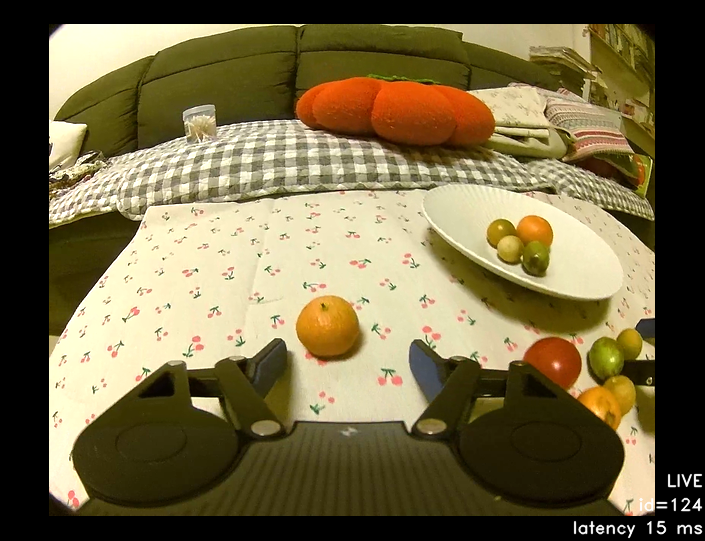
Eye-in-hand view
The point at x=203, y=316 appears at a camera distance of 0.180 metres.
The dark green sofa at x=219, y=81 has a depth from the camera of 0.662 metres.
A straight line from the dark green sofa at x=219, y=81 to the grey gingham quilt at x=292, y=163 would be 0.659 metres long.
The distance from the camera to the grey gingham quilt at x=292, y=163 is 0.348 metres.
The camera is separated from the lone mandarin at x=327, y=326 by 0.148 metres.
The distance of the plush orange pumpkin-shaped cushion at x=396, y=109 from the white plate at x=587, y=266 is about 0.307 metres.
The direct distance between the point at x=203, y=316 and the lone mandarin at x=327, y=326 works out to 0.097 metres.
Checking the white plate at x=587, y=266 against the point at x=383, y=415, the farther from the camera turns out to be the white plate at x=587, y=266.
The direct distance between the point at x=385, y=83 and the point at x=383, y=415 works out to 0.449 metres.
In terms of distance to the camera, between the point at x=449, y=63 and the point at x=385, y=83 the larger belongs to the point at x=449, y=63.
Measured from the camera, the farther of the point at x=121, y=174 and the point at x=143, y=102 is the point at x=143, y=102.
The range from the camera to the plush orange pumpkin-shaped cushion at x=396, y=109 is 0.335 metres.
